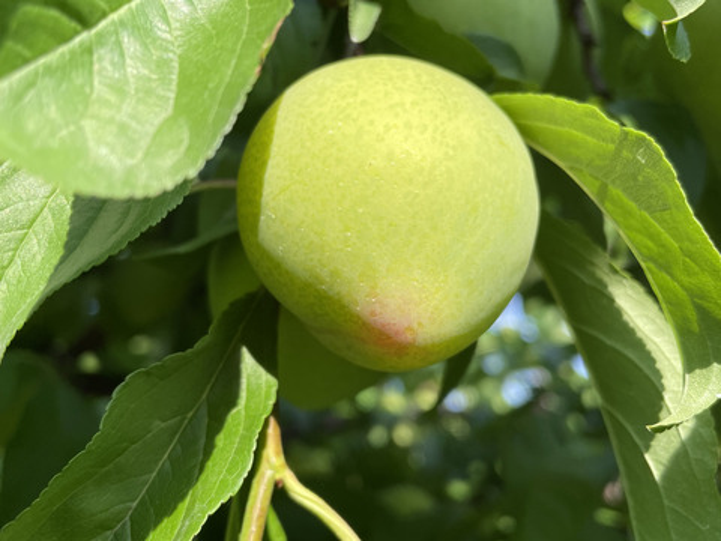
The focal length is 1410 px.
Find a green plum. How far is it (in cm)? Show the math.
Pixel: (388, 209)
Edge pixels: (322, 68), (457, 350)
Span in pixels = sqrt((457 - 322)^2 + (350 - 68)^2) = 313 px
Physical span: about 4.5 cm
Depth = focal length * physical span / span in pixels = 1410 * 4.5 / 313 = 20.3 cm
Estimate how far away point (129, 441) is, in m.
0.21
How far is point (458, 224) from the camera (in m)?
0.20
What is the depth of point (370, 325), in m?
0.20
